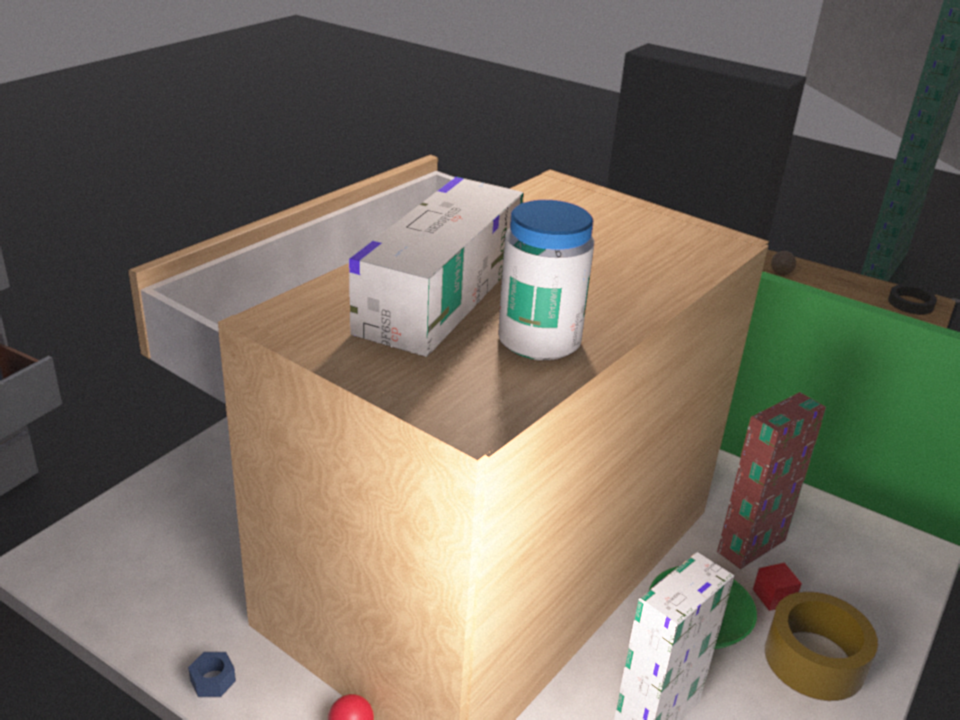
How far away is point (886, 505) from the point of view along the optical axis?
1409mm

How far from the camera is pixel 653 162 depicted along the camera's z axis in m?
3.219

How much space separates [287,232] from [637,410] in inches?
17.12

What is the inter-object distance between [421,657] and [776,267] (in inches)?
65.54

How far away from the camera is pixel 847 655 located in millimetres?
1021

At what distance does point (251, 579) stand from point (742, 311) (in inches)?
22.67

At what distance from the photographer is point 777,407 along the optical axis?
1055 millimetres

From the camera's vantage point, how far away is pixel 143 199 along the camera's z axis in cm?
405.6

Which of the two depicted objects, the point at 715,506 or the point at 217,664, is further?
the point at 715,506

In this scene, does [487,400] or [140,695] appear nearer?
[487,400]

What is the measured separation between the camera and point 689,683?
0.909 m

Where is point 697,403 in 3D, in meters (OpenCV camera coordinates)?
(0.229, 0.046, 1.016)

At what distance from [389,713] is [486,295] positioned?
398 mm

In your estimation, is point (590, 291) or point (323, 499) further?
point (590, 291)

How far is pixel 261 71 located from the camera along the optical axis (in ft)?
18.624

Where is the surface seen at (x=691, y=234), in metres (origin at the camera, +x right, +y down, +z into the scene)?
(0.223, -0.132, 1.021)

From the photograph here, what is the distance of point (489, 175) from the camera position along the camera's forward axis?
4505mm
